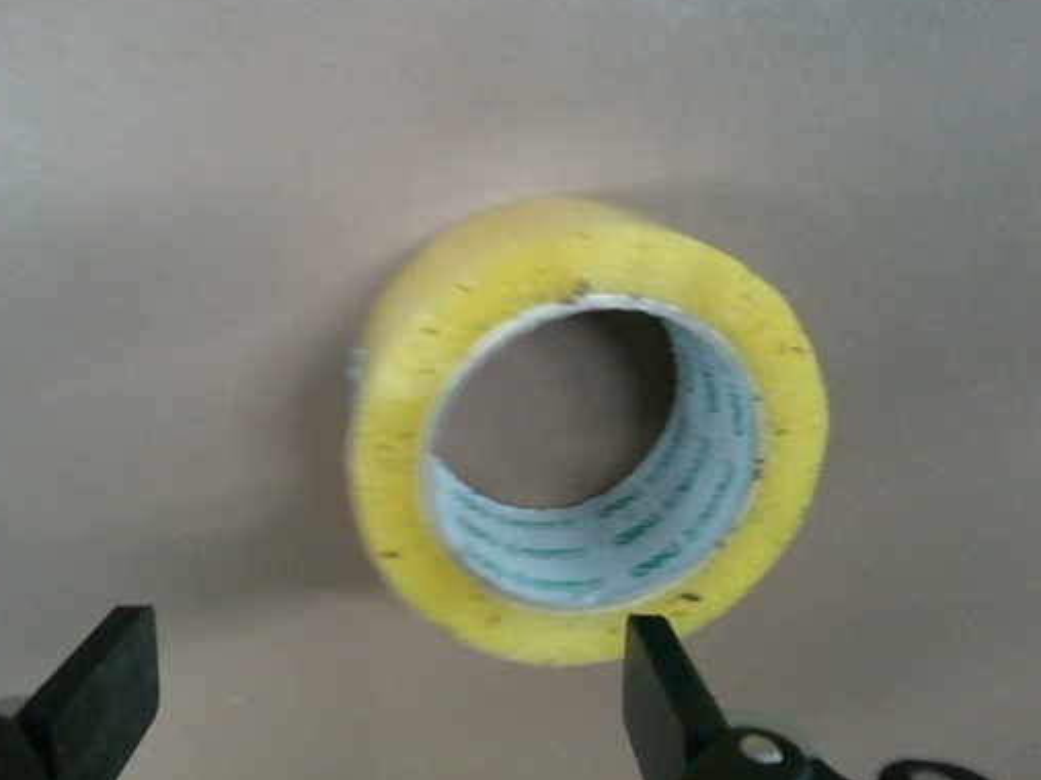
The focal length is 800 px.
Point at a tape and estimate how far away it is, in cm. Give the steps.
Position in the image: (532, 583)
Edge pixels: (493, 651), (662, 228)
Size in pixels = sqrt((662 - 493)**2 + (651 - 228)**2) = 456 px
Actual size ~ 10.8 cm
Depth = focal length * actual size / size in pixels = 800 * 10.8 / 456 = 18.9 cm
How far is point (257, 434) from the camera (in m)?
0.22
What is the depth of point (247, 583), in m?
0.23
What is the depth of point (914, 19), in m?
0.20
